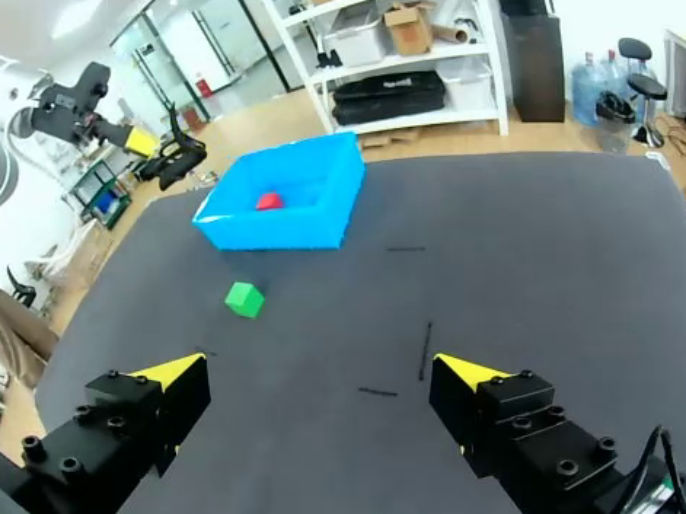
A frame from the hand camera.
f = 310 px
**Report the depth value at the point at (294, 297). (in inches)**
That's 14.1 inches.

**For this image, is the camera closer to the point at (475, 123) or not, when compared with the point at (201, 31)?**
Yes.

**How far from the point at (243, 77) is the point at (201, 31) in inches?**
Straight line: 35.8 inches.

